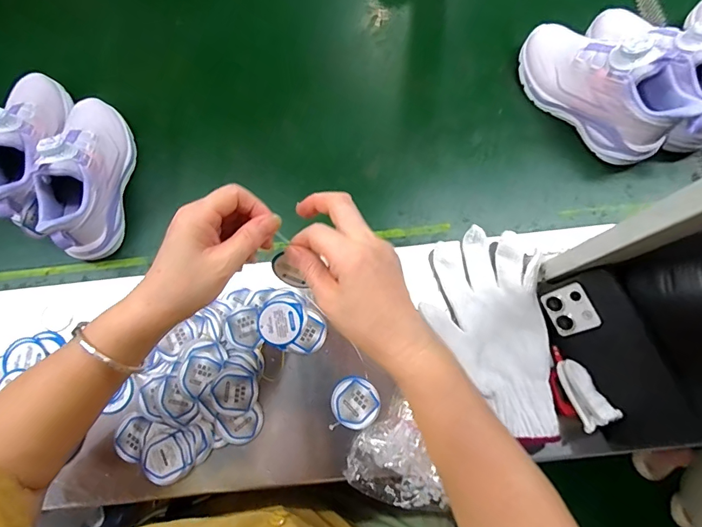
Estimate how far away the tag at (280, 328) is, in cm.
45.5
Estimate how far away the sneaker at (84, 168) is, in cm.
48.9
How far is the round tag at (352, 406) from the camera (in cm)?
43.1
